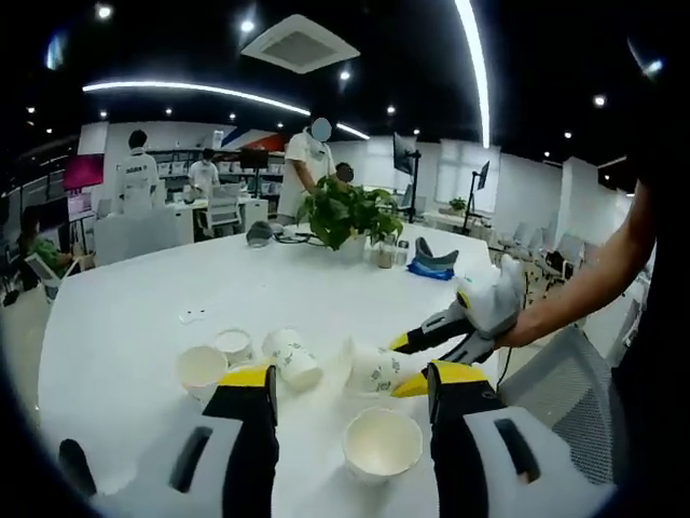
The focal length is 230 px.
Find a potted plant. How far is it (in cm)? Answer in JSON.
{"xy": [343, 213], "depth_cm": 73.8}
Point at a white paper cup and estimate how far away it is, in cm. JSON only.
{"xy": [382, 445], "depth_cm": 16.0}
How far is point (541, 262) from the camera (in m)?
2.269
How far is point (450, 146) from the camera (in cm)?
505.0
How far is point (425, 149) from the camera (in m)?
5.477
